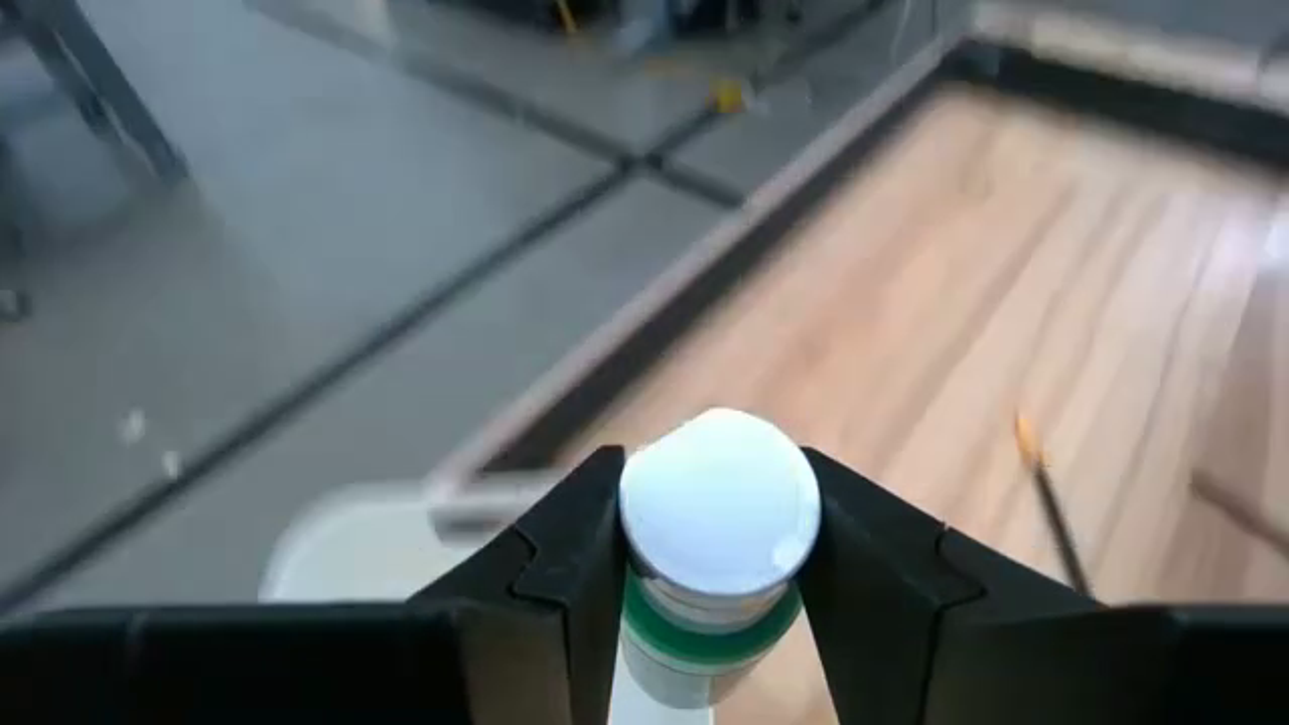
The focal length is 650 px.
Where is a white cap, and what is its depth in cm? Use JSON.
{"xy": [718, 502], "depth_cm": 8.4}
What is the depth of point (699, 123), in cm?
217.4
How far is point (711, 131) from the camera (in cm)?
214.1
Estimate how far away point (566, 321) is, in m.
1.59
